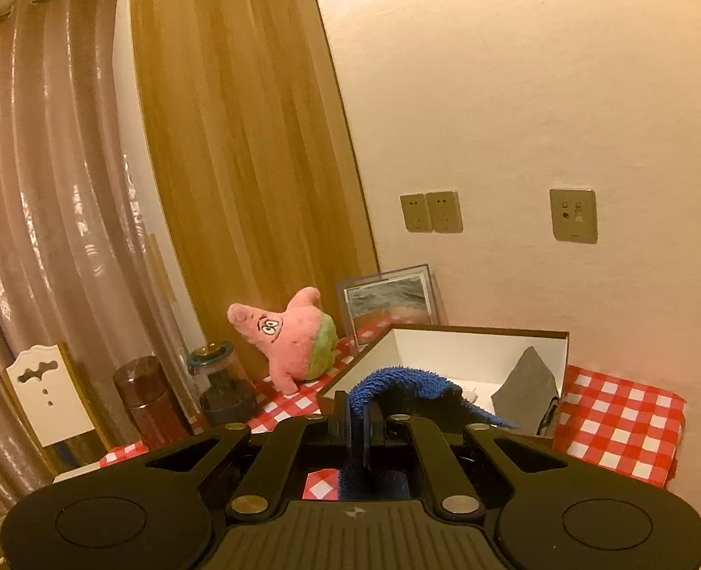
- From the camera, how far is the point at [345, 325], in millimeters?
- It's about 826 millimetres away.
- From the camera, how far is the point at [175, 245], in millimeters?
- It's about 675 millimetres away.
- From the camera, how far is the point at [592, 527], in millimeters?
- It's about 40 millimetres away.
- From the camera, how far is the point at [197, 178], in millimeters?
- It's about 686 millimetres away.
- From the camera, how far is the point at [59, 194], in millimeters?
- It's about 1085 millimetres away.
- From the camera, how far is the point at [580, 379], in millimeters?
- It's about 535 millimetres away.
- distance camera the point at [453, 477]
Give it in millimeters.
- About 62 millimetres.
